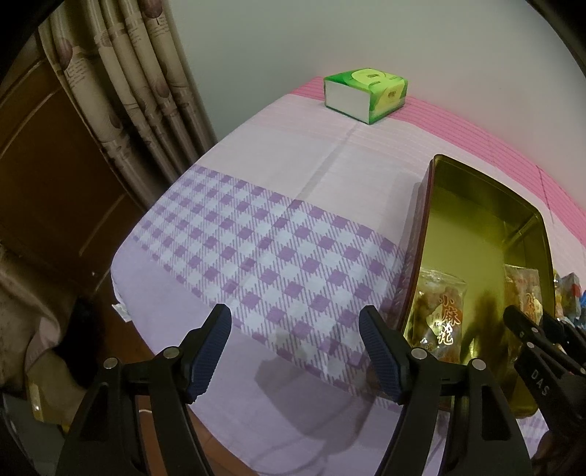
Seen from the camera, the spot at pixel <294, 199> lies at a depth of 9.2 inches.
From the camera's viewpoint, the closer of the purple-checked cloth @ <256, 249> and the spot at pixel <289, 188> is the purple-checked cloth @ <256, 249>.
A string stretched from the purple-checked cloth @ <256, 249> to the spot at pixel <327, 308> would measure 3.3 inches.
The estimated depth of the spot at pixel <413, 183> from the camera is 9.2 inches.
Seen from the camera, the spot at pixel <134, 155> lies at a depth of 24.1 inches.
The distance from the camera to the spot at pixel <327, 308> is 6.9 inches.
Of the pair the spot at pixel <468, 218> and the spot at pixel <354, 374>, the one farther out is the spot at pixel <468, 218>.
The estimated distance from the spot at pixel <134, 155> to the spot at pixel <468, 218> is 36.4 inches.
